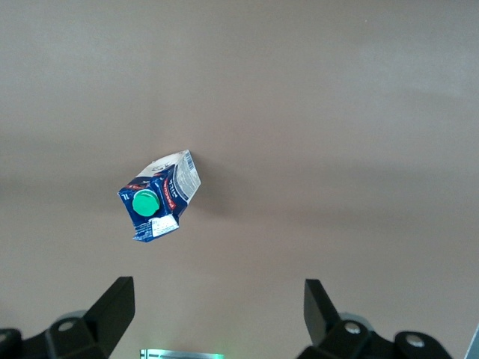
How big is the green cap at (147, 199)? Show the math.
Actual span ~ 3.3 cm
Opposite edges: (136, 211), (155, 193)
Apparent span = sqrt((155 - 136)**2 + (211 - 193)**2) = 26 px
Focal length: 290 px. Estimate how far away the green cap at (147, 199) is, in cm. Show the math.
Depth = focal length * actual span / apparent span = 290 * 3.3 / 26 = 36.8 cm
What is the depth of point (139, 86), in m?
0.504
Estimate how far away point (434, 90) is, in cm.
50.5
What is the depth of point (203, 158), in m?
0.542
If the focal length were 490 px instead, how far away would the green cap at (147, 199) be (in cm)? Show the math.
Depth = focal length * actual span / apparent span = 490 * 3.3 / 26 = 62.2 cm
